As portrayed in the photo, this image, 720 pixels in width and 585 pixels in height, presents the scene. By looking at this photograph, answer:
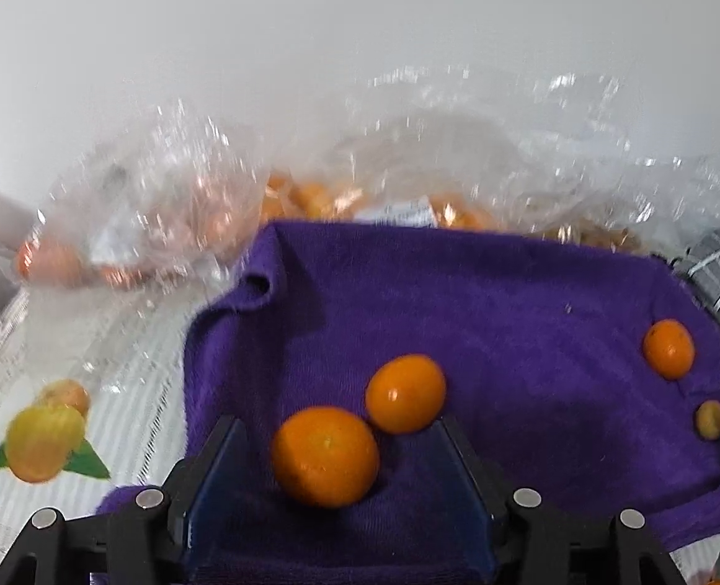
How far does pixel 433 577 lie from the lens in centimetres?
8.4

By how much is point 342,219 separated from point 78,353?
189 millimetres

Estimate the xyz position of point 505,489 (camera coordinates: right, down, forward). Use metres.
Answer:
(0.033, 0.043, 0.072)

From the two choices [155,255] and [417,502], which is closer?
[417,502]

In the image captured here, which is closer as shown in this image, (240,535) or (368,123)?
(240,535)

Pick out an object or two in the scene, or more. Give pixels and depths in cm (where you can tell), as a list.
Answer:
- small yellow-green fruit (712,420)
- orange (326,457): 12.0 cm
- tablecloth (47,442): 13.3 cm
- purple towel (531,330): 22.1 cm

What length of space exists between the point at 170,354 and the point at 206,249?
0.067 meters

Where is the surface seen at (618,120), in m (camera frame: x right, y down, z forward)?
(0.226, -0.154, 0.251)

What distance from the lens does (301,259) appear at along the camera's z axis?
237 mm

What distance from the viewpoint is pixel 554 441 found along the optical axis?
0.515 ft

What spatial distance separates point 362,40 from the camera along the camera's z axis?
27.6cm

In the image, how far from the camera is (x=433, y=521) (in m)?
0.126

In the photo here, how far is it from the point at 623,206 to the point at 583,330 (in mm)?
120

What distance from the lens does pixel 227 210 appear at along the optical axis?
229 millimetres

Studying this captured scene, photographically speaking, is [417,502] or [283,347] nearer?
[417,502]

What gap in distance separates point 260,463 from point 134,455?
0.065 metres

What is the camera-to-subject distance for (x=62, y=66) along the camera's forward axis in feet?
0.798

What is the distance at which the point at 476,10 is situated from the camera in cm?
26.2
